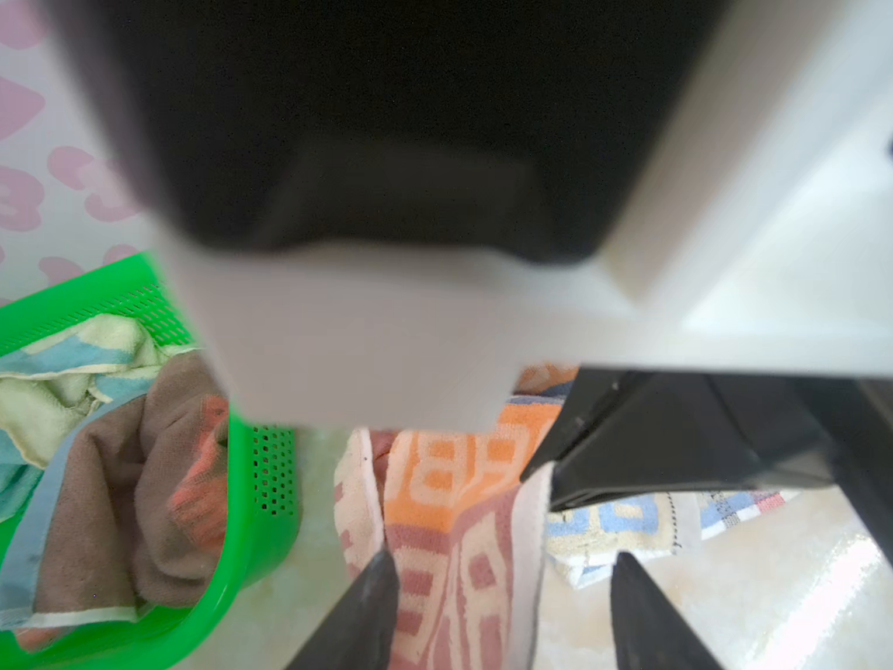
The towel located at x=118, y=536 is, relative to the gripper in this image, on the left.
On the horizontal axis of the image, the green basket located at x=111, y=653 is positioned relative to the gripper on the left.
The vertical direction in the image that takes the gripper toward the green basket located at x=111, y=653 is down.
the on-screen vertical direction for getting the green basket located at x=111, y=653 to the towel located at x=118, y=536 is up
